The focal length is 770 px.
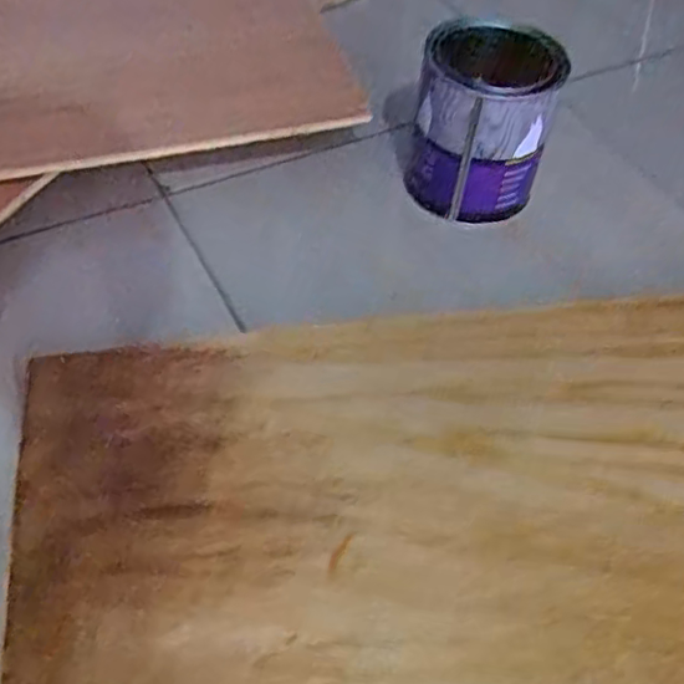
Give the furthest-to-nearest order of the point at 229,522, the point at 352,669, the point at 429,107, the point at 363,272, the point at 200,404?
the point at 363,272
the point at 429,107
the point at 200,404
the point at 229,522
the point at 352,669

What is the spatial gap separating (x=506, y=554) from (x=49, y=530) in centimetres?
26.3

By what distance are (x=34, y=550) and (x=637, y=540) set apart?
1.151 feet

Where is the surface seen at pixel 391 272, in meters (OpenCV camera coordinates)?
(0.045, -0.063, 0.712)

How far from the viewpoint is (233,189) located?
673 mm

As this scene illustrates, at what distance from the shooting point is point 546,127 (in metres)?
0.580

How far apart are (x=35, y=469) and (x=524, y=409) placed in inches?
12.17

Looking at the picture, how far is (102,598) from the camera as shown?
420mm

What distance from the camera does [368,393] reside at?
1.670ft

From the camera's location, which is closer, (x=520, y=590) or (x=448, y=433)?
(x=520, y=590)

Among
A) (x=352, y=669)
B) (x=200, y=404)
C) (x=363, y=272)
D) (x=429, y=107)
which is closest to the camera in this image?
(x=352, y=669)

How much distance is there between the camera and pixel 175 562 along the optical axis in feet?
1.422

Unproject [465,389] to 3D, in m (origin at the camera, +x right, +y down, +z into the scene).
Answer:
(0.082, 0.032, 0.514)

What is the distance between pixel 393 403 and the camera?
505 millimetres

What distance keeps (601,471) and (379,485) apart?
0.463 feet

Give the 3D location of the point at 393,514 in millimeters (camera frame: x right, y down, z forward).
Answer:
(30, 101, 454)

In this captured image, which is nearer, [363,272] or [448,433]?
[448,433]

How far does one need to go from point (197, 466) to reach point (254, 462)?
0.035 meters

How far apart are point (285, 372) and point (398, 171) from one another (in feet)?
0.777

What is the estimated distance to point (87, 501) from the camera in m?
0.455

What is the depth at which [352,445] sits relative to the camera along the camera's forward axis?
1.576 ft

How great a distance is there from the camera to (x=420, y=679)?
39.9cm

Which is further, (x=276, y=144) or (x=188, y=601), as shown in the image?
(x=276, y=144)
